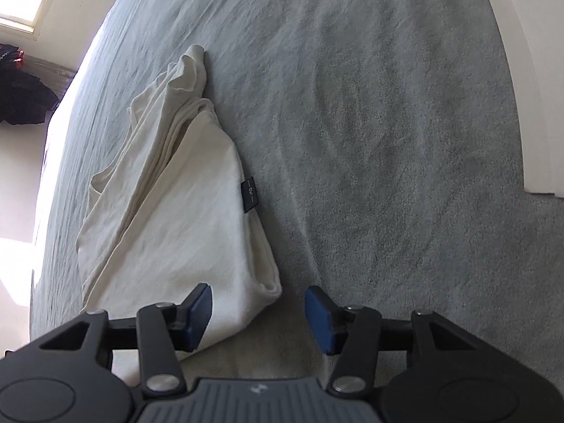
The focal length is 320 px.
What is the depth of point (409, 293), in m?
0.12
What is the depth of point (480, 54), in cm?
10.3
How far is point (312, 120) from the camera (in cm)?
17.1
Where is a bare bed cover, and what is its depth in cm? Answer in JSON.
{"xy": [381, 124], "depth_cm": 14.0}
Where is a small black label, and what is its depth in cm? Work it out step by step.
Pixel: (249, 196)
Endpoints: (247, 178), (251, 209)
Apparent span = √((251 − 247)² + (209 − 178)²) = 31 px
Physical span ≈ 2.0 cm
Depth = focal length × physical span / apparent span = 320 × 2.0 / 31 = 20.6 cm
